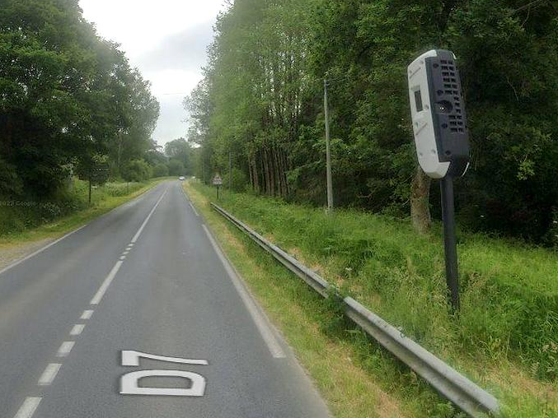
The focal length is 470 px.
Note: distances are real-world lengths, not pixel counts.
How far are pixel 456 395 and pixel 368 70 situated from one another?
1182cm

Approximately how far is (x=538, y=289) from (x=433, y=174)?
2212 mm

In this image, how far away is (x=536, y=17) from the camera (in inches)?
465

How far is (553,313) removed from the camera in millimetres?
6067

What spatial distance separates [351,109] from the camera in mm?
20660

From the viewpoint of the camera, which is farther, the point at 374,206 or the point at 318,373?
the point at 374,206

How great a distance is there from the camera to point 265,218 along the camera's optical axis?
20.0 metres

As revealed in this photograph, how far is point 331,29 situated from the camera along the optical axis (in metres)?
13.7

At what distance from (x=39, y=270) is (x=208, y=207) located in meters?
25.6

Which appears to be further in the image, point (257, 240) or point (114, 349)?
point (257, 240)

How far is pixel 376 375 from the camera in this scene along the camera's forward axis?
5.36 metres

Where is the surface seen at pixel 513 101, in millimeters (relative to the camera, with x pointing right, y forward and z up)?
(5996, 13038, 2817)

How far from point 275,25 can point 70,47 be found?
1050cm

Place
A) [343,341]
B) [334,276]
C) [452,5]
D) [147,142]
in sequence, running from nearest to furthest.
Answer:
[343,341]
[334,276]
[452,5]
[147,142]

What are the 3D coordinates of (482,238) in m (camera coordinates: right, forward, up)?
(5.24, 13.09, -0.75)

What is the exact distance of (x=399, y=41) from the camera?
11899 mm

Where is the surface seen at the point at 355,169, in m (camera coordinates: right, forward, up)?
(3.62, 23.65, 1.98)

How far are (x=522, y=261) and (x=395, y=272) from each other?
9.26 feet

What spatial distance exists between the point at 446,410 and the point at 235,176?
50025mm

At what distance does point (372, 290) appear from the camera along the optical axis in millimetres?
8149

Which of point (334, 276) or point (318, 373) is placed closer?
point (318, 373)

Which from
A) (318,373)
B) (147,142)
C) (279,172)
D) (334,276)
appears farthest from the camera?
(147,142)

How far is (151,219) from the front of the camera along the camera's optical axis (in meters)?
27.7
